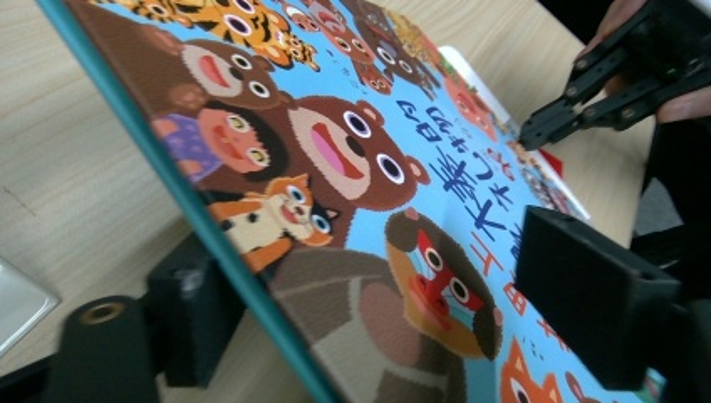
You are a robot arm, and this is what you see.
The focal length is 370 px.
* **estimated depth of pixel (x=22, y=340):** 14.6 centimetres
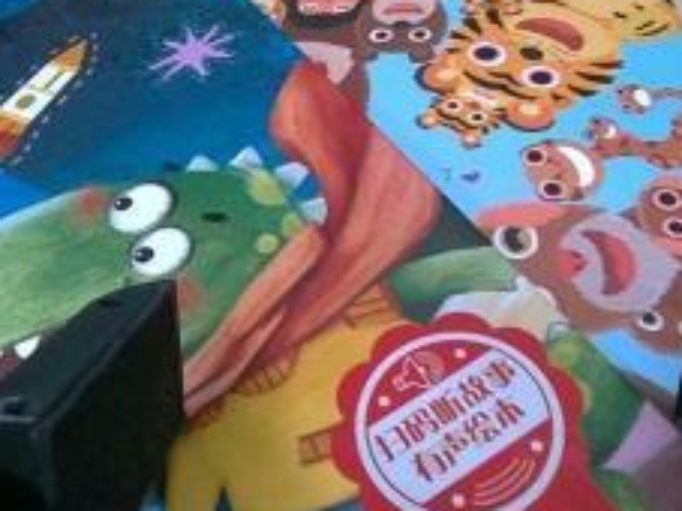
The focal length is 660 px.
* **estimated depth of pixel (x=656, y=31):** 15.2 centimetres
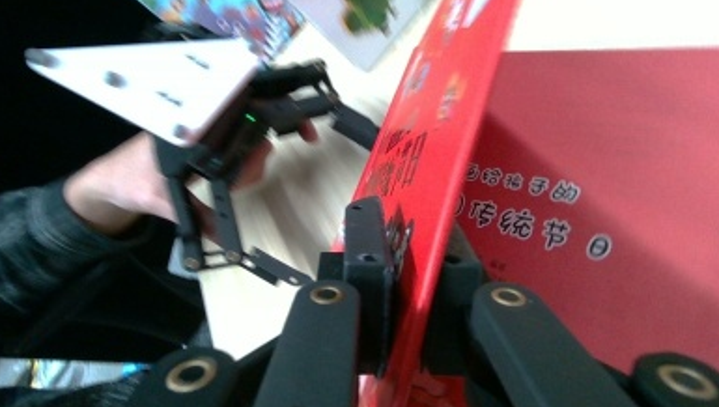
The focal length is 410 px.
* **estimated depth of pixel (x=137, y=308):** 52.0 centimetres
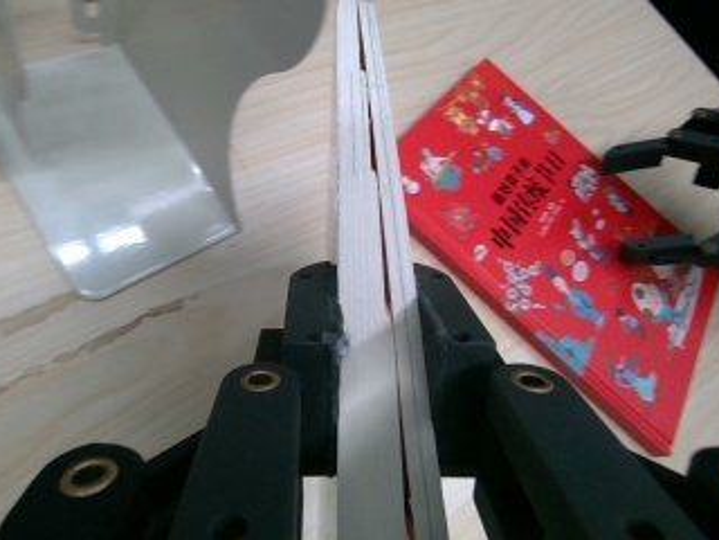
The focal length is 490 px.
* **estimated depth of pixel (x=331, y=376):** 7.7 centimetres
